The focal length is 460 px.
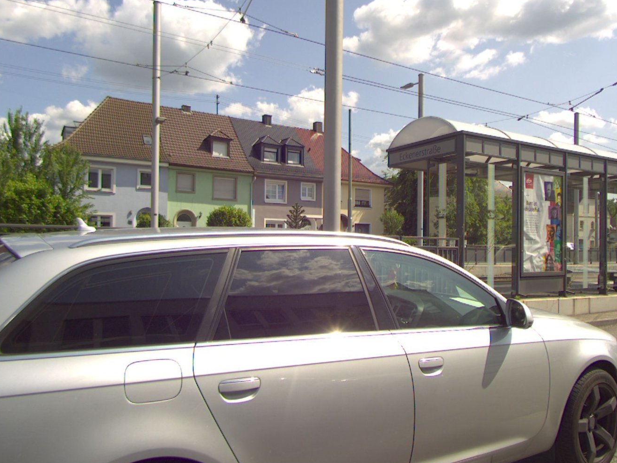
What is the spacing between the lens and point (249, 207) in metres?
33.8

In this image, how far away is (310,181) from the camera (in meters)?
36.8

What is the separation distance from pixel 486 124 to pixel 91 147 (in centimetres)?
2555

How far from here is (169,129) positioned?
33225mm

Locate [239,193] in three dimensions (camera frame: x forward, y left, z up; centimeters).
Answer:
(3337, 505, 265)

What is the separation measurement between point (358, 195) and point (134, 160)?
60.8 ft

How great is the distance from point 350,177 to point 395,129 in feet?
97.3

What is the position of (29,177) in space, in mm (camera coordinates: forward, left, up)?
(22155, 13656, 2526)

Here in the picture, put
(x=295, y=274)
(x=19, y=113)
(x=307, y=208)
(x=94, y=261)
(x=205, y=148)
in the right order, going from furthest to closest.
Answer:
(x=307, y=208) > (x=205, y=148) > (x=19, y=113) > (x=295, y=274) > (x=94, y=261)

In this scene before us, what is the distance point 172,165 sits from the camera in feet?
101

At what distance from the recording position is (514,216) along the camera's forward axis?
815 cm

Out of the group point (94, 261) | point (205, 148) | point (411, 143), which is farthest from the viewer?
point (205, 148)

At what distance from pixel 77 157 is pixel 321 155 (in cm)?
2578

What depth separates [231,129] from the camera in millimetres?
36487

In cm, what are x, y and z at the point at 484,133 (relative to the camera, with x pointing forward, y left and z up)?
(767, -290, 154)

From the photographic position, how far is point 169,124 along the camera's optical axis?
1322 inches

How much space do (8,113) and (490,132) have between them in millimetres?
25132

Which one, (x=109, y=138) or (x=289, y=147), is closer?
(x=109, y=138)

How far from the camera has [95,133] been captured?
29497mm

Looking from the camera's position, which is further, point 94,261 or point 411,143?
point 411,143

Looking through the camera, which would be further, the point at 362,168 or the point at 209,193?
the point at 362,168

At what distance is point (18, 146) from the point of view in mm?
24125

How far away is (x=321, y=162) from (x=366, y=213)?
3371 centimetres
